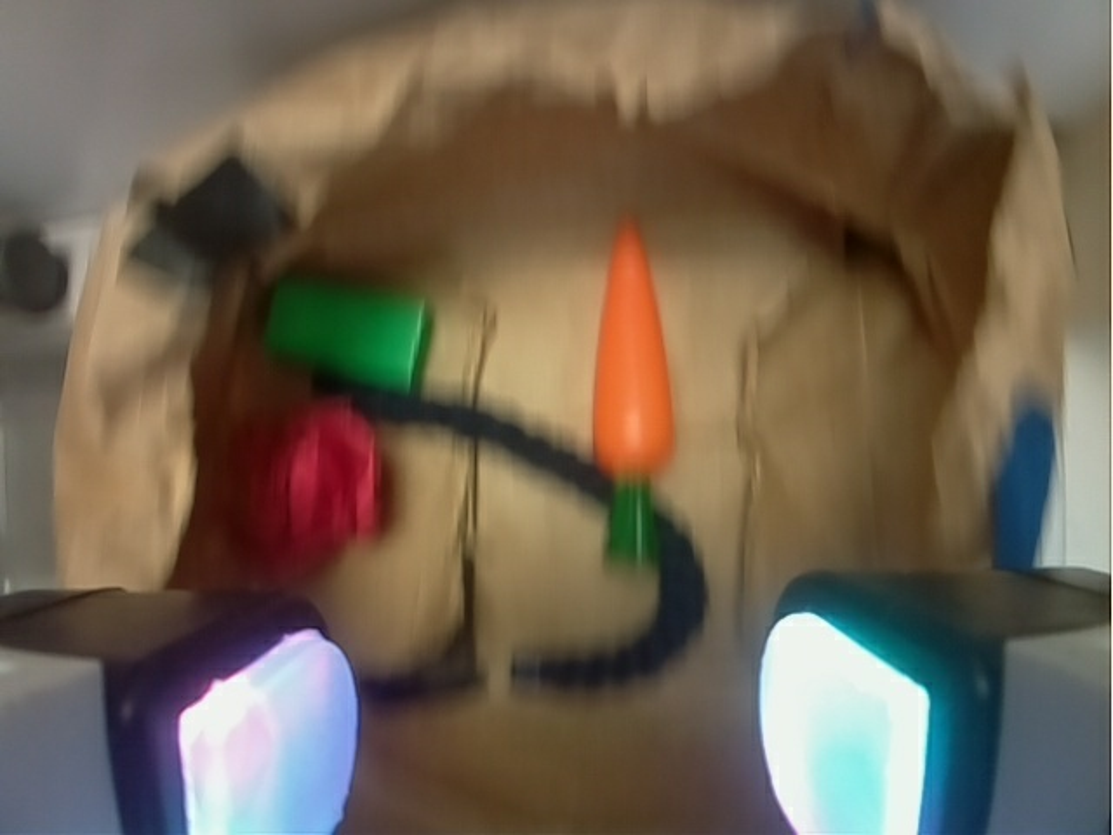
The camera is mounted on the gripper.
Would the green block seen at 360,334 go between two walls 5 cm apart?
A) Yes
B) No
A

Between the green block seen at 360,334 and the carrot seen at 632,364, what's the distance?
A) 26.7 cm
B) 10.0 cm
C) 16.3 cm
B

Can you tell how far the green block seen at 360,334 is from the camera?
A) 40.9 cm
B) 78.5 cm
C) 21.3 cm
C

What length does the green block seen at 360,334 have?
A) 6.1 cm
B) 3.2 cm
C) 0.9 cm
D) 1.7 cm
A

